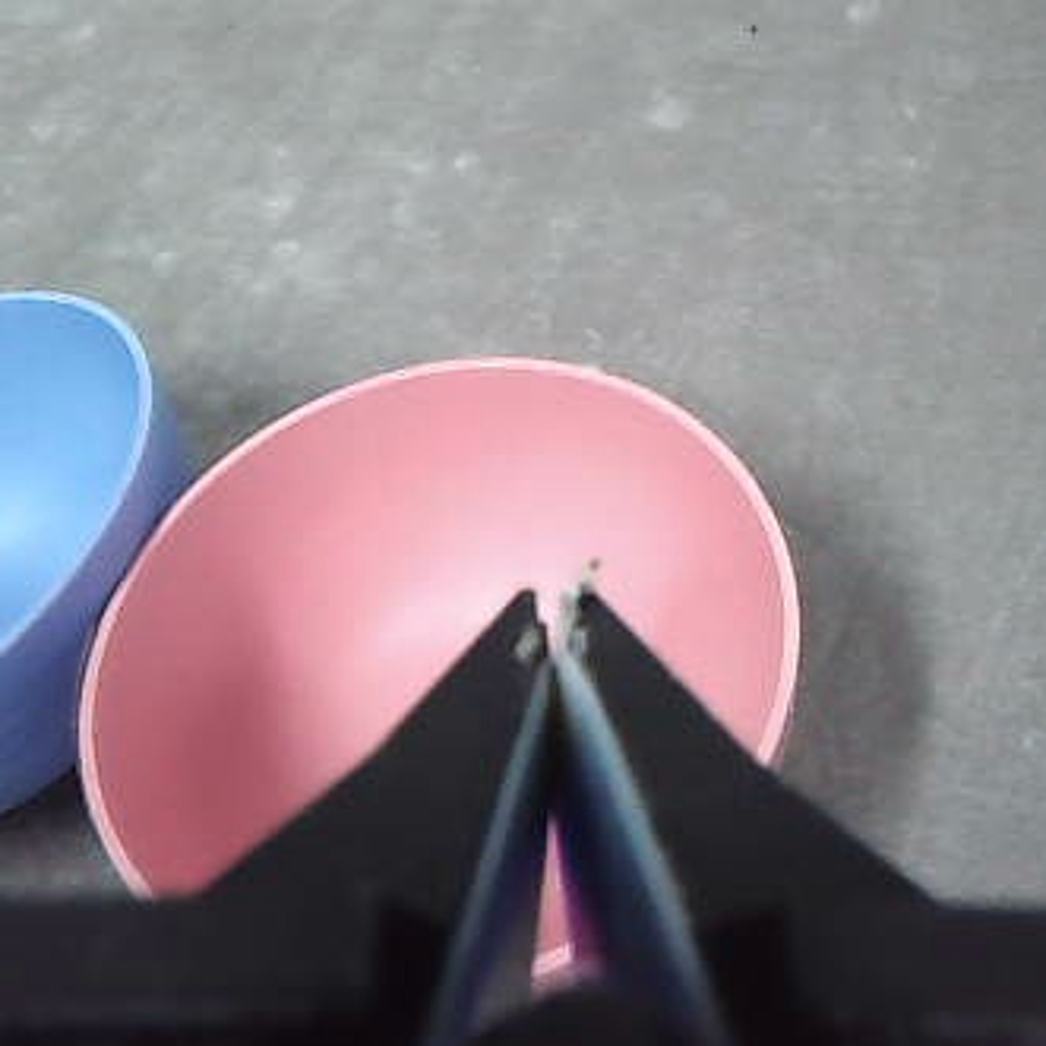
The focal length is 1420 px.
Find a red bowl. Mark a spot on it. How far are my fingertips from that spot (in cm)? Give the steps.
Where the fingertips would meet: at (554, 624), depth ≈ 13.4 cm
Red bowl: at (330, 567), depth ≈ 35.4 cm
Ahead = object depth - fingertip depth = 35.4 - 13.4 = 22.0 cm
Right of the fingertips ≈ -5.6 cm
Down from the fingertips ≈ 2.8 cm
Total distance = √(ahead² + right² + down²) = √(22.0² + (-5.6)² + 2.8²) = 22.9 cm
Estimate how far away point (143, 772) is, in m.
0.297
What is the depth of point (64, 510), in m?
0.401
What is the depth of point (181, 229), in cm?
51.3
